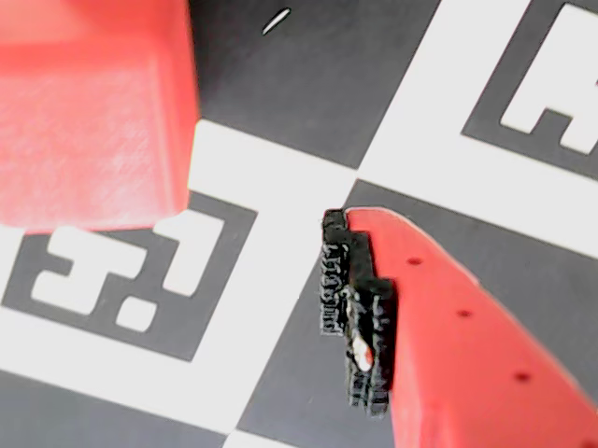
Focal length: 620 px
The z-distance from the camera to the spot at (x=438, y=185) is 9.6 centimetres.
The z-distance from the camera to the spot at (x=177, y=298) is 10.4 centimetres.
The z-distance from the camera to the spot at (x=454, y=42) is 8.7 centimetres.
The z-distance from the camera to the spot at (x=431, y=82) is 8.9 centimetres.
